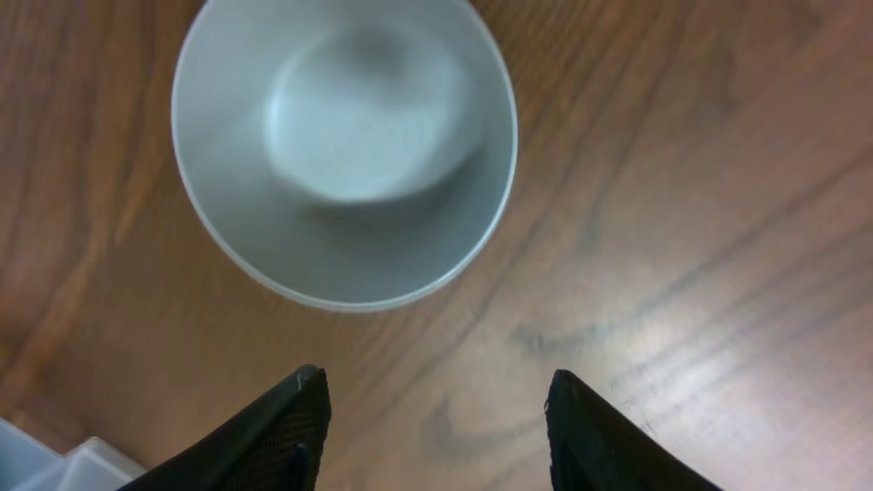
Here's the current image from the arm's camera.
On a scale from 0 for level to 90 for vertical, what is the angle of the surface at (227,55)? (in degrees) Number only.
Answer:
75
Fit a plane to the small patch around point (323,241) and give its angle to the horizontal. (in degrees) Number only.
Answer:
67
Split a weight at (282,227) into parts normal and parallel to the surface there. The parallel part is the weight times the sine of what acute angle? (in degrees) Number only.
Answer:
76
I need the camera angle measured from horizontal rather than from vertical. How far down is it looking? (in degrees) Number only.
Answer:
71
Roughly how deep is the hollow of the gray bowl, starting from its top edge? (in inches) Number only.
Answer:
1.8
